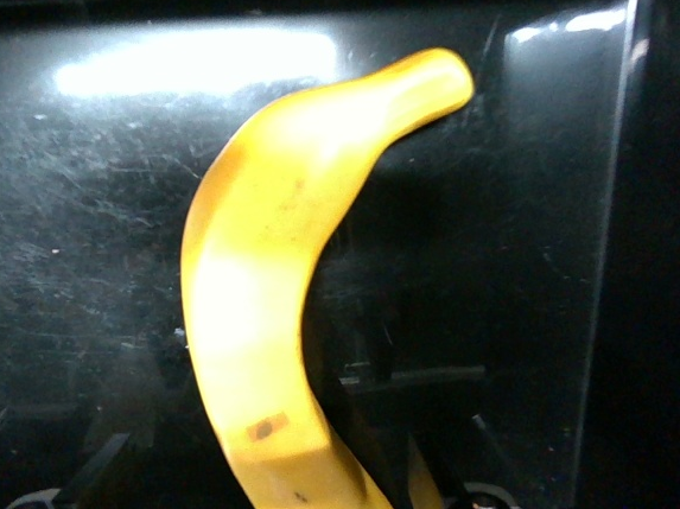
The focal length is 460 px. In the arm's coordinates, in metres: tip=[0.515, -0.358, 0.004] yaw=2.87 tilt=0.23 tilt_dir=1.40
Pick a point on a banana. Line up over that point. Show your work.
Banana: at (266, 332)
Going straight down, the gripper lands at: (275, 441)
Error right in the picture ≈ 0.001 m
Error up in the picture ≈ 0.054 m
Picture right, in the arm's axes = (cos(yaw), sin(yaw)) = (cos(2.87), sin(2.87)) = (-0.963, 0.268)
Picture up, in the arm's axes = (-sin(yaw), cos(yaw)) = (-0.268, -0.963)
Move = error right × picture right + error up × picture up = 0.001 × (-0.963, 0.268) + 0.054 × (-0.268, -0.963) = (-0.015, -0.052) m
New position = tip + move = (0.515, -0.358) + (-0.015, -0.052) = (0.500, -0.410) m
Length of the move = √((-0.015)² + (-0.052)²) = 0.054 m
Lined up before moving (within 0.02 m)? 0.054 ≥ 0.02, so no
